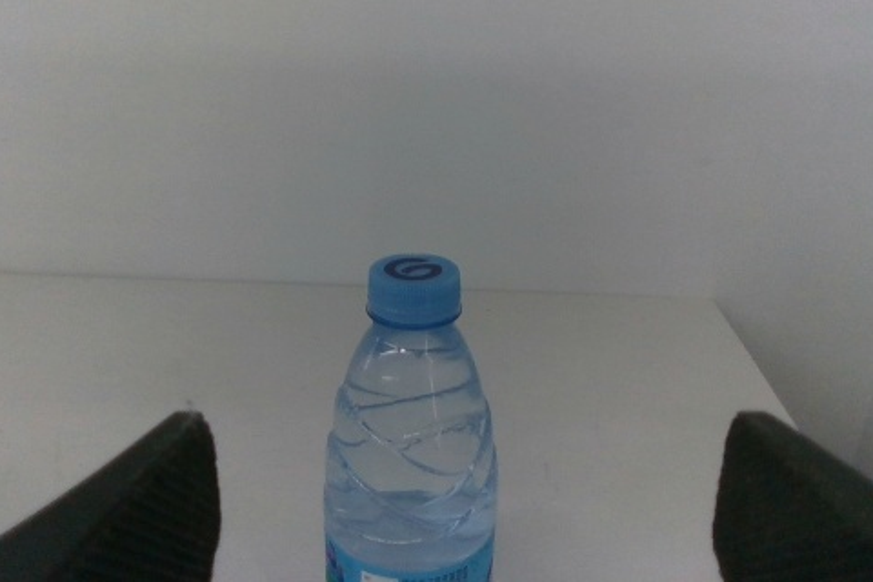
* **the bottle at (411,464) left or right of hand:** left
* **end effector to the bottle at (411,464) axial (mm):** 128
